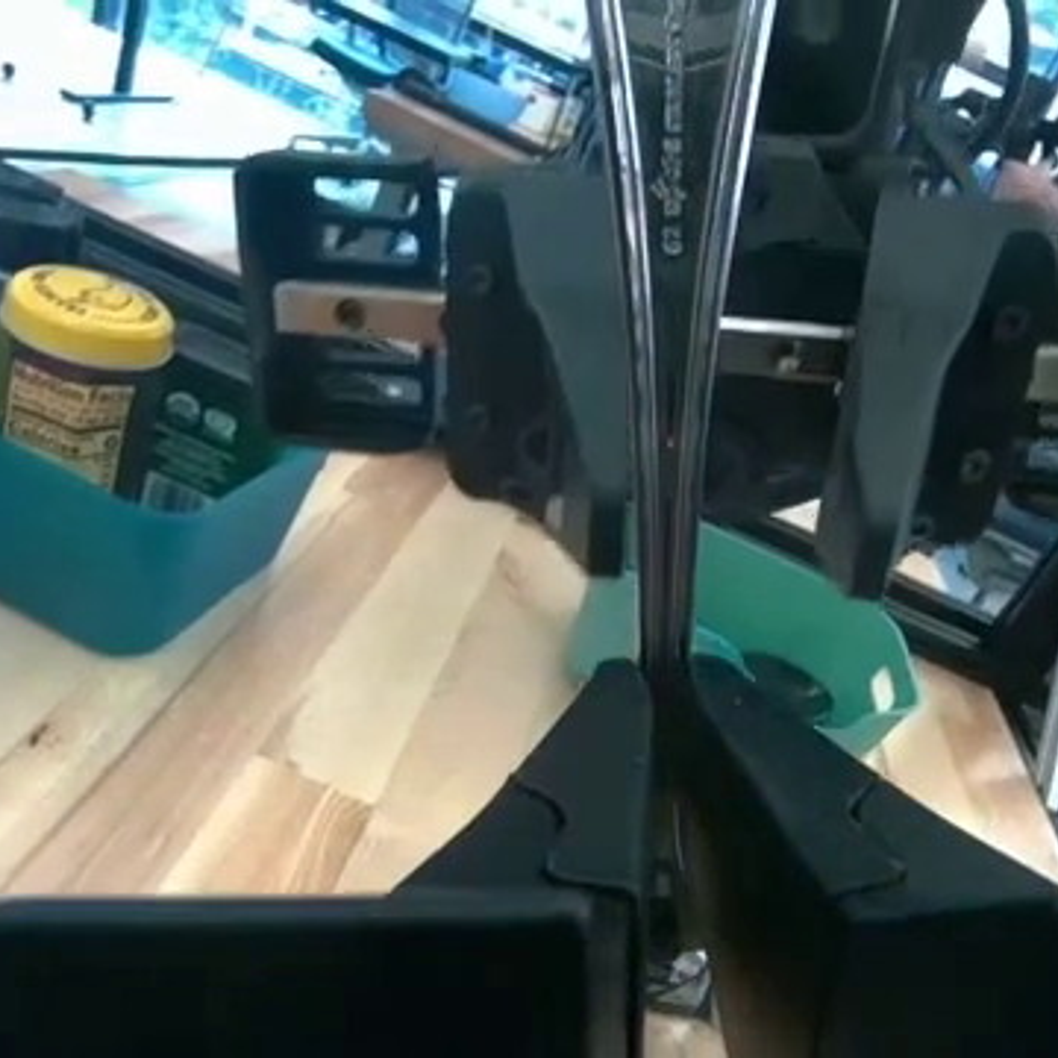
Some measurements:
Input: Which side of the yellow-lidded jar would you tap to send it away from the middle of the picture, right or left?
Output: Right.
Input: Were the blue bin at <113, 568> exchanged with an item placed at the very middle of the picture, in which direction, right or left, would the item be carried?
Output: Left.
